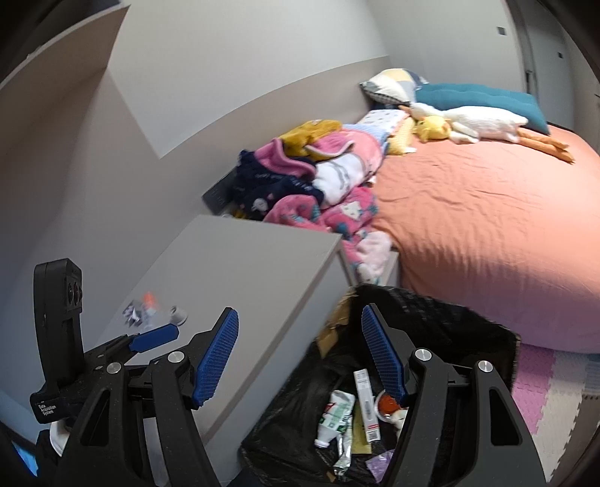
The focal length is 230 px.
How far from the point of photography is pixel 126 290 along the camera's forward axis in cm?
51.3

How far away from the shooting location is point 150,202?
21.01 inches

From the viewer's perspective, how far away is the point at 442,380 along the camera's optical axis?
6.1 cm

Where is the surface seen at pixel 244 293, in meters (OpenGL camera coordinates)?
(-0.089, -0.066, -0.357)

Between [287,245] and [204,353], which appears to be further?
[287,245]

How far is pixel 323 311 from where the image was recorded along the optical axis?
0.368m

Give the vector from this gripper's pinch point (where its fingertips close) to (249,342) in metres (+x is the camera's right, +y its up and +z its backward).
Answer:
(-0.070, -0.086, -0.162)

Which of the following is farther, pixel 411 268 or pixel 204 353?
pixel 411 268

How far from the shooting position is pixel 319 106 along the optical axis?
39.56 inches

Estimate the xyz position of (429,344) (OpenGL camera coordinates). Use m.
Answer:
(0.228, -0.165, -0.340)

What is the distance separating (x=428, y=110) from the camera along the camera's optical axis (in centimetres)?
104.3

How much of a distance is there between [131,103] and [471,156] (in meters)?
1.339

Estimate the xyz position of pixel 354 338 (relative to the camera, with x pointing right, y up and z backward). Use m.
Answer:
(0.109, -0.175, -0.436)

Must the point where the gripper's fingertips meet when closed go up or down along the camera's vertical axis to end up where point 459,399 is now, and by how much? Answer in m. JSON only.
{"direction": "down", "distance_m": 0.023}

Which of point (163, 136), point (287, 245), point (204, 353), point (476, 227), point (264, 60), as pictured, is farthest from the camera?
point (264, 60)

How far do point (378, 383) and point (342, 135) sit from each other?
2.715 feet

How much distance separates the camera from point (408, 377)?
0.226 feet

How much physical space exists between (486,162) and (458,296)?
2.172 feet

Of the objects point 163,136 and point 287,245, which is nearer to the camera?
point 287,245

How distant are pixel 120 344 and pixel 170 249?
48.6 cm

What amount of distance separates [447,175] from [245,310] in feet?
3.019

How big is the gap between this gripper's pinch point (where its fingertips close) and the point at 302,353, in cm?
25.4

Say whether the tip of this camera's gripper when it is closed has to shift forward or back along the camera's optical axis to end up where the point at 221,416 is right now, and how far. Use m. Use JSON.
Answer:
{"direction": "forward", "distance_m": 0.097}

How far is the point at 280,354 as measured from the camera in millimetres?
301

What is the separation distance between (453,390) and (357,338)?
402 mm

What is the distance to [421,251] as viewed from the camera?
2.127ft

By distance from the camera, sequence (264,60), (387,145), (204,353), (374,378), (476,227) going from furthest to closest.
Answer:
(387,145), (264,60), (476,227), (374,378), (204,353)
